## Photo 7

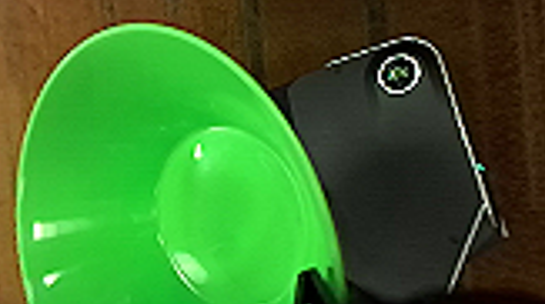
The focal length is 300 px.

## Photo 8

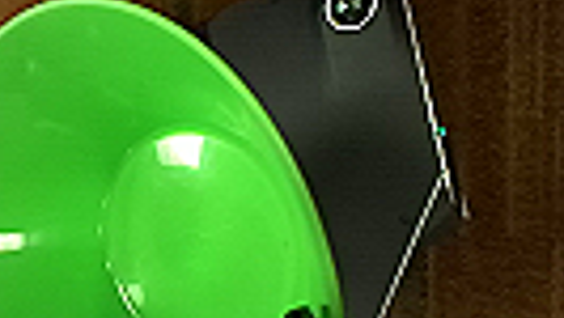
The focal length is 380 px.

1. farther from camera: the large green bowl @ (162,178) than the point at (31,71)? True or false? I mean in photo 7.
false
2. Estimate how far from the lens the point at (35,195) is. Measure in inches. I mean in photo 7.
about 6.6 inches
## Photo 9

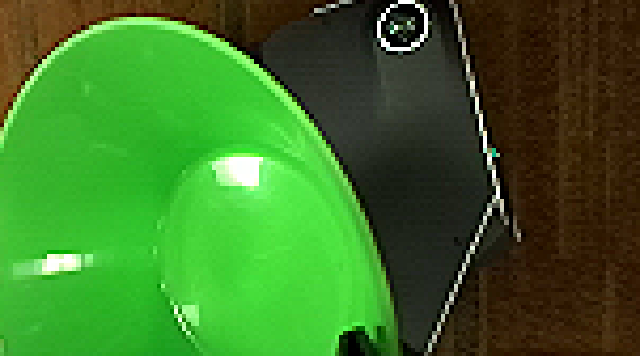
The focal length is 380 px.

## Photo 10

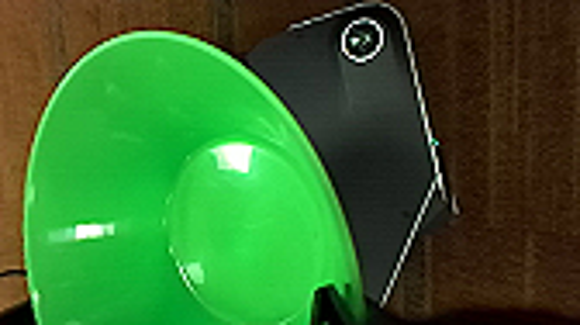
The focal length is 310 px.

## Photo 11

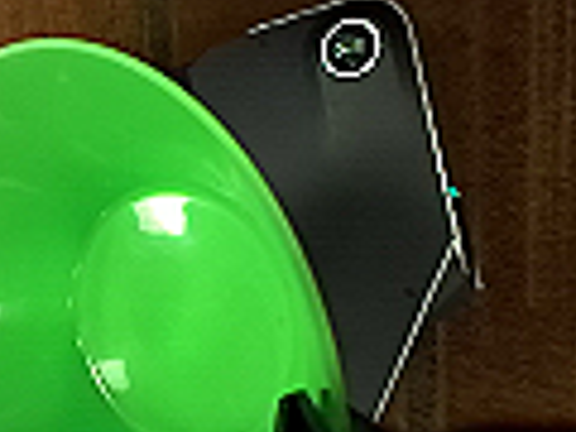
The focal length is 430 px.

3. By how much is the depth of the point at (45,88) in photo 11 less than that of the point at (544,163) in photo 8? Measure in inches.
19.6 inches
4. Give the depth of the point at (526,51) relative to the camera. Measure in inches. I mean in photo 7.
about 22.6 inches
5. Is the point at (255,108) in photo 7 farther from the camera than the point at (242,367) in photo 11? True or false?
false
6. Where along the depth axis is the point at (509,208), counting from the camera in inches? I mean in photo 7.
about 23.5 inches
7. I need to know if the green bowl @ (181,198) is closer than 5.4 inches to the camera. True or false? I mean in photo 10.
false
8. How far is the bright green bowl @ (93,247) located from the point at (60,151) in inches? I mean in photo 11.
about 1.8 inches
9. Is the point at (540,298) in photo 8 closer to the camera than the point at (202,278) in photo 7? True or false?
false
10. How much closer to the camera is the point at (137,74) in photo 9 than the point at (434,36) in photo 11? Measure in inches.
20.4 inches
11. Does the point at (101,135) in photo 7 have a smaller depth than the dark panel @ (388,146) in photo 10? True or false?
true
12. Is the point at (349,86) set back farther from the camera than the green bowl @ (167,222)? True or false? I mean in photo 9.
true
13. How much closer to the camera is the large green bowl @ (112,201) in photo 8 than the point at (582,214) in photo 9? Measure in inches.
17.5 inches
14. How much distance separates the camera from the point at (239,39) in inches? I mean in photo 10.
about 30.8 inches
